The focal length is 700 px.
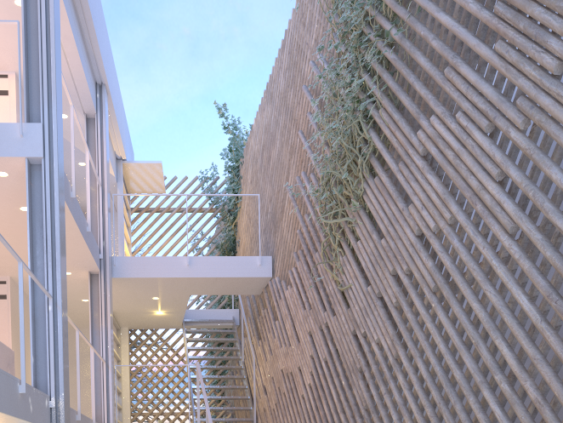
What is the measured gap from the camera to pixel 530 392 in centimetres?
198

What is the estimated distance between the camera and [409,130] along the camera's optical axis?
124 inches

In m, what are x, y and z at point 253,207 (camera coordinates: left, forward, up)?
(0.26, 6.89, 0.03)

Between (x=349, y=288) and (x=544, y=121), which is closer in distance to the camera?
(x=544, y=121)

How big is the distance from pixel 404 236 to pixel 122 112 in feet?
14.5

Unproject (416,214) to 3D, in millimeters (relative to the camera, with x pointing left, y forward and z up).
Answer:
(-522, 2964, -20)

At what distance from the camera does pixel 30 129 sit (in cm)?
380

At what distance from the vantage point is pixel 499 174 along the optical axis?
2385 millimetres

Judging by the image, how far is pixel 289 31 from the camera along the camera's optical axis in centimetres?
575

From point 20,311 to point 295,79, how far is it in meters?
3.05

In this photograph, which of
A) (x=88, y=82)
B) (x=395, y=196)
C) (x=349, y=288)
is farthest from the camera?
(x=88, y=82)

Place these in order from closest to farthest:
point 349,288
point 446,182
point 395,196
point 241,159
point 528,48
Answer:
point 528,48, point 446,182, point 395,196, point 349,288, point 241,159

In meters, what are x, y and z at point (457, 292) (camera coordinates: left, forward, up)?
(-0.69, 2.88, -0.30)

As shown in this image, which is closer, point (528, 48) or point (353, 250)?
point (528, 48)

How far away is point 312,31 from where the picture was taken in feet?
16.8

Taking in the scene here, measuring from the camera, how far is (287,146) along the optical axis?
5625 mm

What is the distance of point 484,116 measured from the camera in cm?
255

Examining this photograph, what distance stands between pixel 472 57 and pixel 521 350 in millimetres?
1084

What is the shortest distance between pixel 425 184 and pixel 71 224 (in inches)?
97.9

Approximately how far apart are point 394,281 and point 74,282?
335 centimetres

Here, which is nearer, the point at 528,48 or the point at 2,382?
the point at 528,48

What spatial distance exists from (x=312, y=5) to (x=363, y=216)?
6.47 feet

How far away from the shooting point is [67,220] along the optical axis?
451 centimetres
